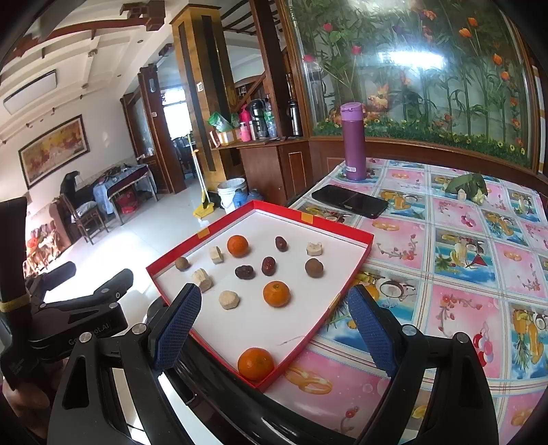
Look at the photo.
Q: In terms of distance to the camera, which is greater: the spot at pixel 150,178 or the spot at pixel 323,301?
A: The spot at pixel 150,178
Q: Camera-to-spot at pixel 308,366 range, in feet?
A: 0.6ft
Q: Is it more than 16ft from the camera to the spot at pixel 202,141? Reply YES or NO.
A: NO
